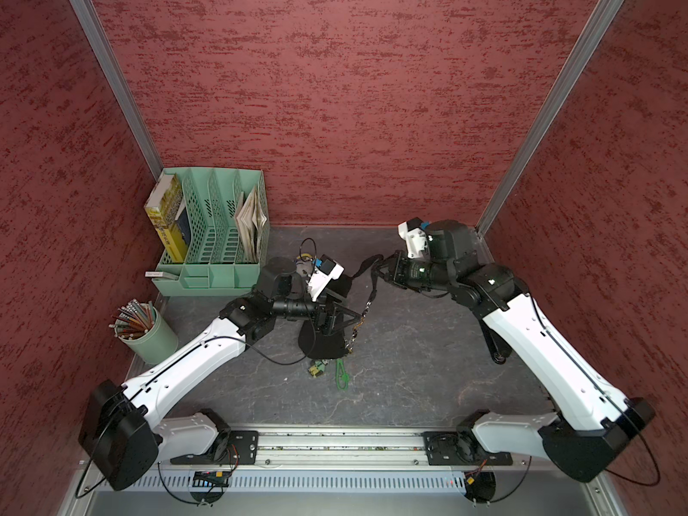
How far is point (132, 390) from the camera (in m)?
0.424
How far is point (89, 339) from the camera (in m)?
0.759
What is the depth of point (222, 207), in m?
1.133
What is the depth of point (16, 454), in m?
0.581
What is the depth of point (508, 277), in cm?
47.8
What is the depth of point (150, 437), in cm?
41.3
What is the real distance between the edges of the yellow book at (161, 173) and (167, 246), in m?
0.234
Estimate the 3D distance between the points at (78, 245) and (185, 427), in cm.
49.1
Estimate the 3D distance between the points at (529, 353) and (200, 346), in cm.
48.9
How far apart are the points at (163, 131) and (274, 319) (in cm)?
74.8
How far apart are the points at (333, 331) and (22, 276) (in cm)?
59.9
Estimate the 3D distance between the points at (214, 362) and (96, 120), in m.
0.700
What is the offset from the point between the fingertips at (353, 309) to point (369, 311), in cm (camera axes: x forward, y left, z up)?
4.0, -4.3, -1.1
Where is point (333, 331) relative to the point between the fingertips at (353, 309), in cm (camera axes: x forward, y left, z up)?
-6.5, 4.8, -3.3
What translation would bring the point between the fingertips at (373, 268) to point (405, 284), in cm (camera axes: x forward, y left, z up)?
-8.6, -4.9, -2.8
